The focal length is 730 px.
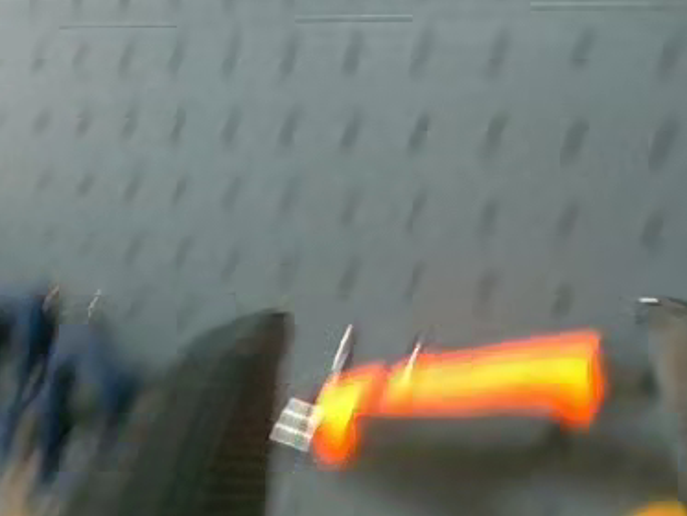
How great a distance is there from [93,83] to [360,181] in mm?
117

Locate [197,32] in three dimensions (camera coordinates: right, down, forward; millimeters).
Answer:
(-48, -76, 249)

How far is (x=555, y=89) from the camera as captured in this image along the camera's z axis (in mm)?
194

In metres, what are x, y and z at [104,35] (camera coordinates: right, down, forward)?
(-0.086, -0.080, 0.270)

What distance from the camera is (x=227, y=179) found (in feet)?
0.829

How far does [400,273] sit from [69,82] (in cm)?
15.2

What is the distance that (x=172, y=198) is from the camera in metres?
0.267

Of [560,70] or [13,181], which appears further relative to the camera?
[13,181]

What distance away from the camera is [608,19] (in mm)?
184

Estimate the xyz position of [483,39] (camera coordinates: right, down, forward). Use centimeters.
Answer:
(3.9, -6.1, 20.1)

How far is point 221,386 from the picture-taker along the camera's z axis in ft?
0.267

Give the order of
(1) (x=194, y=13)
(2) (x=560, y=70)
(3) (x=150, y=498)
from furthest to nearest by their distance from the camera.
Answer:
(1) (x=194, y=13)
(2) (x=560, y=70)
(3) (x=150, y=498)

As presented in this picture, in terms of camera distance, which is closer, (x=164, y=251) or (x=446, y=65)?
(x=446, y=65)

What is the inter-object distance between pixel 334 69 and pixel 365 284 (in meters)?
0.068

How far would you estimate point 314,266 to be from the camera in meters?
0.241

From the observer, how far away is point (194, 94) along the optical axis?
254 millimetres

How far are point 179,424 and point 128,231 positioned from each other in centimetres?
21.7

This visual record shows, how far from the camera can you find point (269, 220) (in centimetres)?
24.7

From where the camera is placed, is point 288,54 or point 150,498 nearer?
point 150,498

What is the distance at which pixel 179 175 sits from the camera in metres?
0.263

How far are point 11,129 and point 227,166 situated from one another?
110 mm

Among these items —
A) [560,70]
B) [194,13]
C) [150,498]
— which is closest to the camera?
[150,498]

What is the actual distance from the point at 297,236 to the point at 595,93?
4.14 inches
